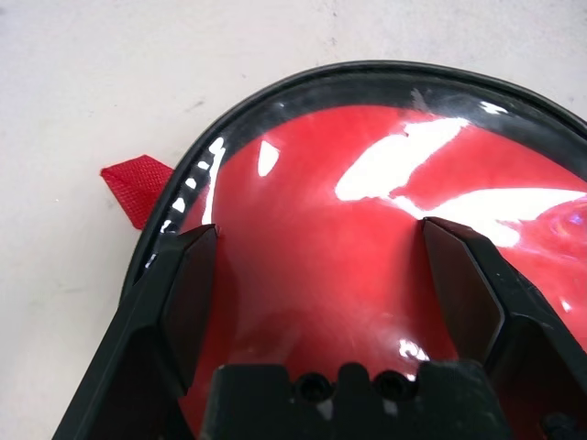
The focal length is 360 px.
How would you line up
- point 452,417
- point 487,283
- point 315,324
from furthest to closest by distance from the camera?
point 315,324 > point 487,283 > point 452,417

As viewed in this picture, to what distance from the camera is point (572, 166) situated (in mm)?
126

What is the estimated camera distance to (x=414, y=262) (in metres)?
0.118

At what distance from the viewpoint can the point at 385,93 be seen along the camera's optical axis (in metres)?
0.136

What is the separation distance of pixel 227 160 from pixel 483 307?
0.091 metres

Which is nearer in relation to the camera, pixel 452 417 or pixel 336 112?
pixel 452 417

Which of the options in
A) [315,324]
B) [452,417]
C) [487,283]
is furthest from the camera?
[315,324]

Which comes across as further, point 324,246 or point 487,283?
point 324,246

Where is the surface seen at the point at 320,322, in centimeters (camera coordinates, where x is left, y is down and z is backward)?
(-0.9, 3.2, -11.4)

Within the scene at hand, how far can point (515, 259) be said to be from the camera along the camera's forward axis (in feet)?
0.381

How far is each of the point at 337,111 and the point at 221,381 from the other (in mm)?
102

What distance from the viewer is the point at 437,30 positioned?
0.504ft

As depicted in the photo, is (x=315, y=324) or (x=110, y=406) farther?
(x=315, y=324)

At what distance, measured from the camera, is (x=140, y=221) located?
4.97 inches

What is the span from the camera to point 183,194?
4.89 inches

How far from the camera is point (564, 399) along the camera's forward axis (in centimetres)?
6.3

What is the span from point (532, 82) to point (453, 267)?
10.0 cm

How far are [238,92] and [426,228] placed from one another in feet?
0.291

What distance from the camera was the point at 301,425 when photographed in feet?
0.182

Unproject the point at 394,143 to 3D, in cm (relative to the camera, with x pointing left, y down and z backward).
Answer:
(-3.6, -2.8, -12.9)

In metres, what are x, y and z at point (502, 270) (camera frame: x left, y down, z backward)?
(-0.048, 0.011, -0.084)

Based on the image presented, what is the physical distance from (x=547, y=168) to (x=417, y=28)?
3.08 inches

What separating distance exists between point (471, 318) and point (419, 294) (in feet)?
0.094
